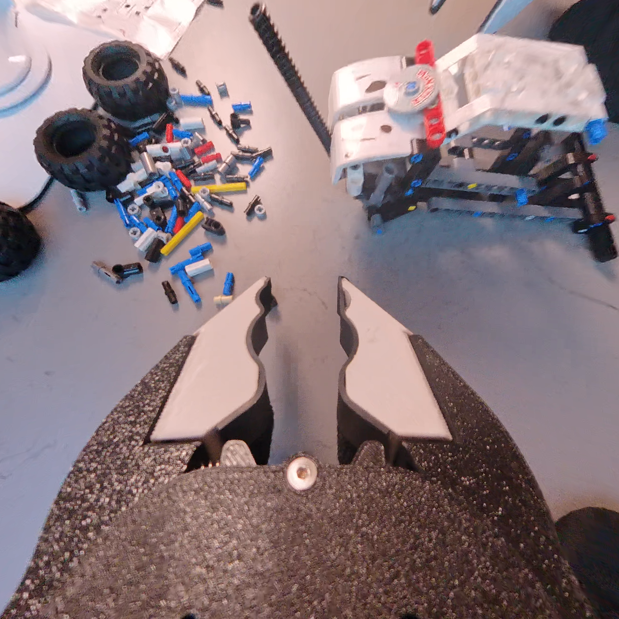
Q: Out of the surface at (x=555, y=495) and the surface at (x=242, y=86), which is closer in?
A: The surface at (x=555, y=495)
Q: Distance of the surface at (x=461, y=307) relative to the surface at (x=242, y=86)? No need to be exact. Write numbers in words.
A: Twenty-five centimetres
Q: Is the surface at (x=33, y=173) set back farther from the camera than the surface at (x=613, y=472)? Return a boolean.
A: True
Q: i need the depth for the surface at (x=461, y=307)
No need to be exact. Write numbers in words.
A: Eighteen centimetres
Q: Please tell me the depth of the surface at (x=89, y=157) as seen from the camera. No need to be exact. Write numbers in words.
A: Seventeen centimetres
